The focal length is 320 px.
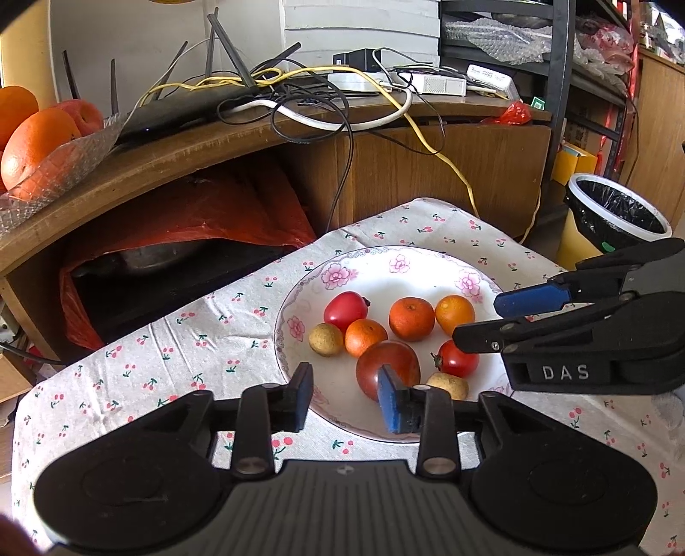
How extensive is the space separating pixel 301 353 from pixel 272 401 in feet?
0.390

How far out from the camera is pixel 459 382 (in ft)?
0.603

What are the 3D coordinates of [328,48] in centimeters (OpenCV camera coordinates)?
(-2.9, -48.8, 48.6)

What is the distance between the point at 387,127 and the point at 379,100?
52 millimetres

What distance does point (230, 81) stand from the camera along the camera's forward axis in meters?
0.367

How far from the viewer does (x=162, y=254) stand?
1.100ft

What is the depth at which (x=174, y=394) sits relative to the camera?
0.676 feet

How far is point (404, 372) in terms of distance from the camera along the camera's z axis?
0.183m

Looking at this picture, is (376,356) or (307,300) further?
(307,300)

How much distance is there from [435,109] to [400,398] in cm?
36.7

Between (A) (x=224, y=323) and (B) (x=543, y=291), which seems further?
(A) (x=224, y=323)

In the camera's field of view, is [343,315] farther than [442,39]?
No

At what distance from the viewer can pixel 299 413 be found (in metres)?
0.103

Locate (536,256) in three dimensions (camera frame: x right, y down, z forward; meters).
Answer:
(0.217, -0.045, 0.311)

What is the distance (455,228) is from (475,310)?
5.56 inches

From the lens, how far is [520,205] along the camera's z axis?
51.7 centimetres

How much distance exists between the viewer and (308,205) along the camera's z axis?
0.478 m

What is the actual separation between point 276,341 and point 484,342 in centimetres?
13.2

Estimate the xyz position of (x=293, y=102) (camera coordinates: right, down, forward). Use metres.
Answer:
(-0.051, -0.199, 0.283)

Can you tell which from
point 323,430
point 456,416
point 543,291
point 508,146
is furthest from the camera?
point 508,146

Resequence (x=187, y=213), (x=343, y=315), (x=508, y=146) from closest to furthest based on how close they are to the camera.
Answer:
(x=343, y=315), (x=187, y=213), (x=508, y=146)

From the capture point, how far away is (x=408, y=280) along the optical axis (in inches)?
10.99

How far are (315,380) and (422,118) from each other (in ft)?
1.063
